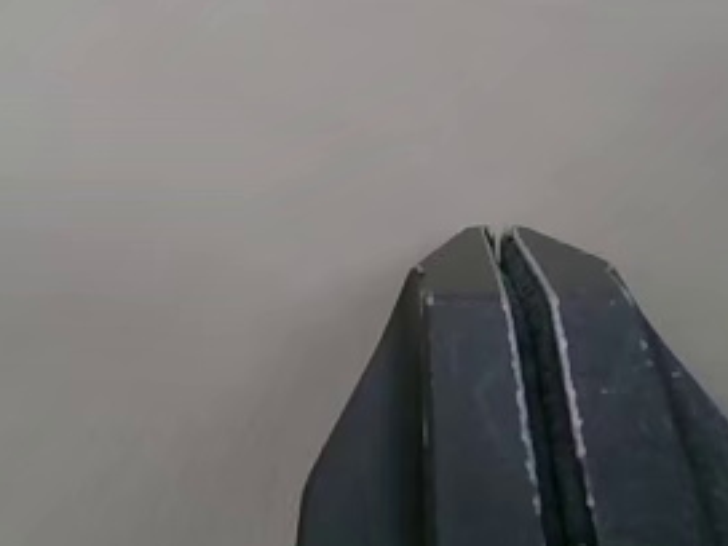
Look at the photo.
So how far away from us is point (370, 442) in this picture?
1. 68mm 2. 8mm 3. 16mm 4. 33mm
1
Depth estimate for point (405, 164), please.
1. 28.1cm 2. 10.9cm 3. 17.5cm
2
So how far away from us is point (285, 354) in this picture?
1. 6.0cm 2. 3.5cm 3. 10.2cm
3
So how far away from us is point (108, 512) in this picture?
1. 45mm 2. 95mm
2
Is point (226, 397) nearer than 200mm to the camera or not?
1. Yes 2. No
1
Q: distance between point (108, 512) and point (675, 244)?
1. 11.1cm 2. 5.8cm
2
